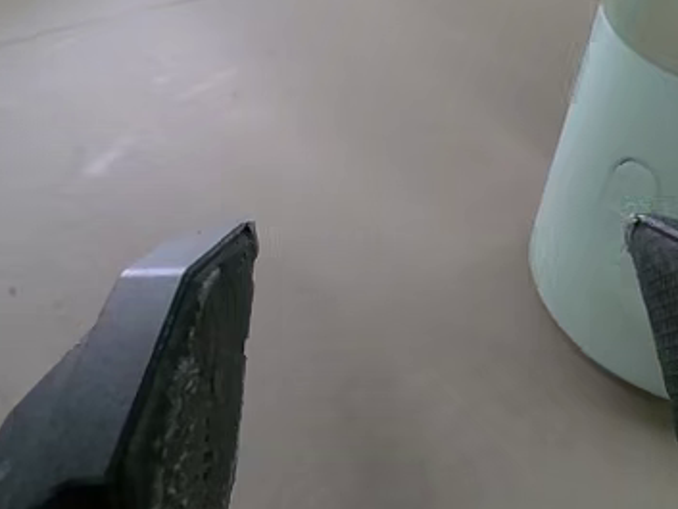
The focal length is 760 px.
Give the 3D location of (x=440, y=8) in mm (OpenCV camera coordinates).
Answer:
(42, -101, 302)

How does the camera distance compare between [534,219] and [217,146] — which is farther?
[217,146]

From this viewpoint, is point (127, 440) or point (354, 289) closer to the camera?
point (127, 440)

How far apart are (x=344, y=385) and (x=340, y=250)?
0.041 metres

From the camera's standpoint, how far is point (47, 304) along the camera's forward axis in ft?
0.562

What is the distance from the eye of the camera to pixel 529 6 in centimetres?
30.7

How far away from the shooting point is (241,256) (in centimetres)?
9.9

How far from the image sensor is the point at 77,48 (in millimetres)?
263

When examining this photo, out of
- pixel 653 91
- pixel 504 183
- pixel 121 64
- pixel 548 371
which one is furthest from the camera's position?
pixel 121 64

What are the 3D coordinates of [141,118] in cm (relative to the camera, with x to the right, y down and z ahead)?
(-5.9, -4.1, 23.1)

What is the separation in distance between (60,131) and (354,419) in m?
0.132

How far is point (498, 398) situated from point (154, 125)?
13.3 centimetres

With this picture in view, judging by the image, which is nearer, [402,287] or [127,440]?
[127,440]

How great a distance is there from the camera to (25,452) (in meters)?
0.064

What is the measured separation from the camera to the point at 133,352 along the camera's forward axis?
0.070m

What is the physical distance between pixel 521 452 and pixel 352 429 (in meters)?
0.032

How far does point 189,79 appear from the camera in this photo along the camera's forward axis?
0.250m

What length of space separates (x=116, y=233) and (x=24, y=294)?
2.6cm

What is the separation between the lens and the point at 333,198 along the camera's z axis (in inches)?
7.94

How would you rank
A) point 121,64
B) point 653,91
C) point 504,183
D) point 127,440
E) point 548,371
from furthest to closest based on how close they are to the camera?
point 121,64 → point 504,183 → point 548,371 → point 653,91 → point 127,440

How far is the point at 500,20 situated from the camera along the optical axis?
294mm

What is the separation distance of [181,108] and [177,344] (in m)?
0.176

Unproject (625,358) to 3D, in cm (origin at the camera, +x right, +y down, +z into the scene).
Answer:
(5.8, 2.1, 15.1)
